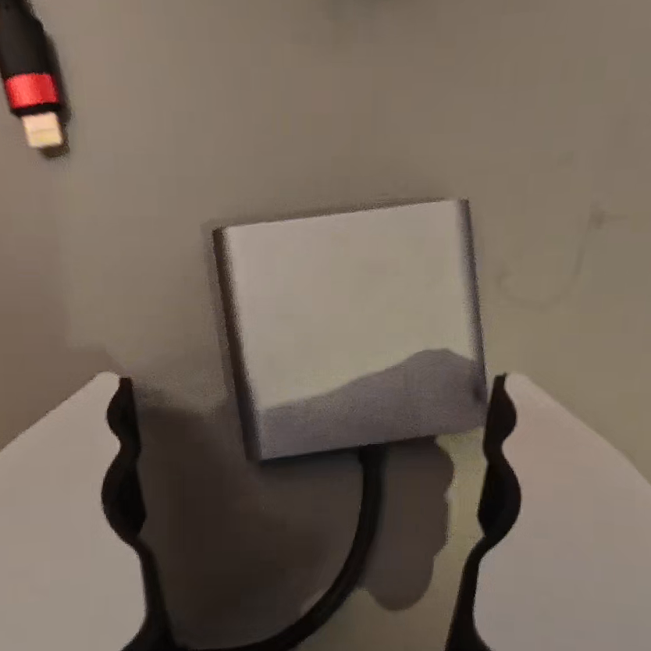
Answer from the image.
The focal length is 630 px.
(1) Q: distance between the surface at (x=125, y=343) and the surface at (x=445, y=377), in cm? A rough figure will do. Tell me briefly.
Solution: roughly 7 centimeters
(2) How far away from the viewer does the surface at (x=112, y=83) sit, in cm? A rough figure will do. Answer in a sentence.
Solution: That's 15 centimeters.
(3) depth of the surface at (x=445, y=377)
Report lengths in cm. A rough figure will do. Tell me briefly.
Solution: Around 15 centimeters.
